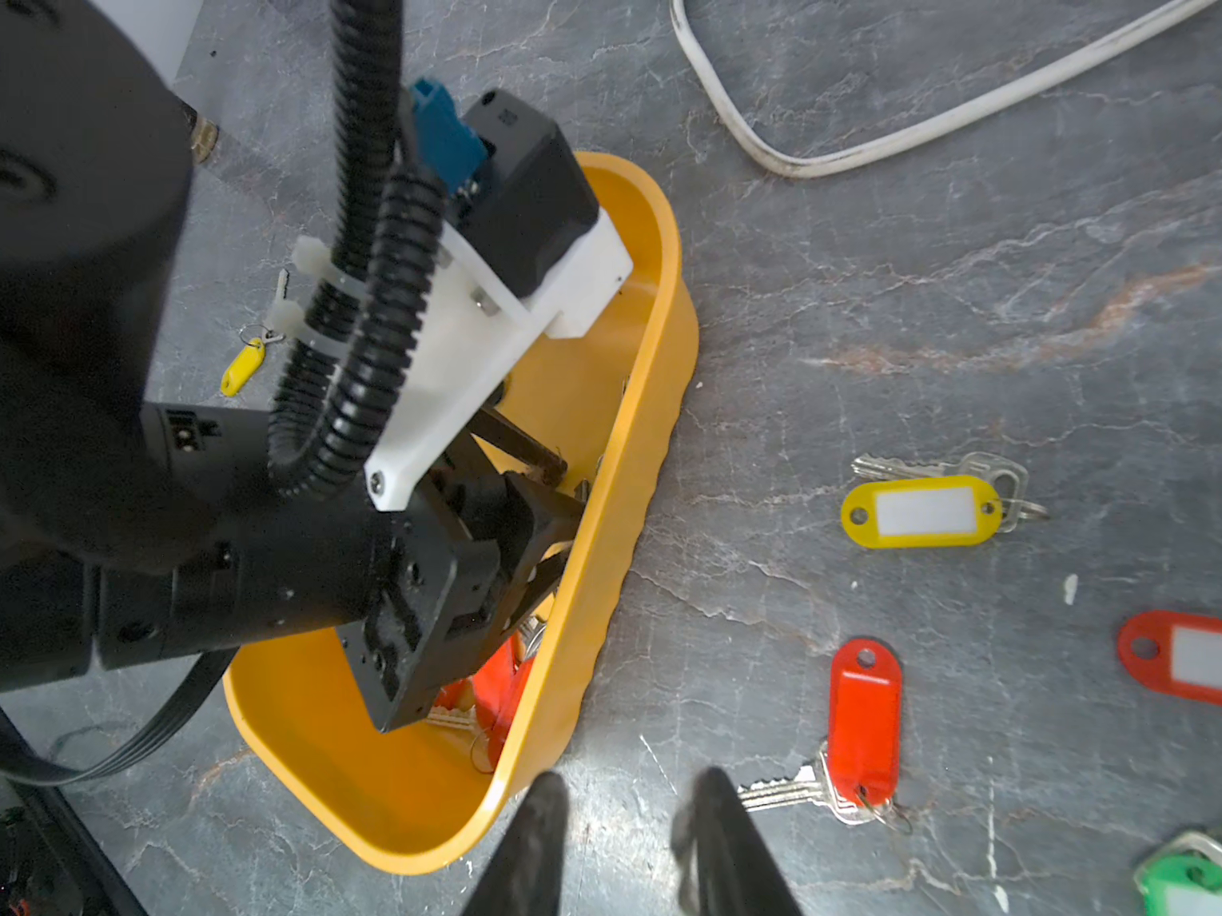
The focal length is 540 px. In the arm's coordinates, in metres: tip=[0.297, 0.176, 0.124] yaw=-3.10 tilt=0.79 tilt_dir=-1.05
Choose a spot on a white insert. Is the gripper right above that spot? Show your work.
White insert: at (913, 511)
Going straight down, the gripper lands at: (766, 693)
Gap right in the image ~ 0.054 m
Gap up in the image ~ 0.060 m
Image right, in the arm's axes = (cos(yaw), sin(yaw)) = (cos(-3.10), sin(-3.10)) = (-0.999, -0.042)
Image up, in the arm's axes = (-sin(yaw), cos(yaw)) = (0.042, -0.999)
Move = gap right * image right + gap up * image up = 0.054 * (-0.999, -0.042) + 0.060 * (0.042, -0.999) = (-0.051, -0.062) m
Target = tip + move = (0.297, 0.176) + (-0.051, -0.062) = (0.246, 0.114) m
Length of the move = sqrt((-0.051)**2 + (-0.062)**2) = 0.080 m
Lined up (within 0.02 m)? 0.080 >= 0.02, so no
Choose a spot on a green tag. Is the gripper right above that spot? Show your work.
Green tag: at (1201, 910)
Going straight down, the gripper lands at: (766, 693)
Gap right in the image ~ 0.111 m
Gap up in the image ~ -0.043 m
Image right, in the arm's axes = (cos(yaw), sin(yaw)) = (cos(-3.10), sin(-3.10)) = (-0.999, -0.042)
Image up, in the arm's axes = (-sin(yaw), cos(yaw)) = (0.042, -0.999)
Move = gap right * image right + gap up * image up = 0.111 * (-0.999, -0.042) + (-0.043) * (0.042, -0.999) = (-0.113, 0.038) m
Target = tip + move = (0.297, 0.176) + (-0.113, 0.038) = (0.184, 0.214) m
Length of the move = sqrt((-0.113)**2 + 0.038**2) = 0.119 m
Lined up (within 0.02 m)? 0.119 >= 0.02, so no
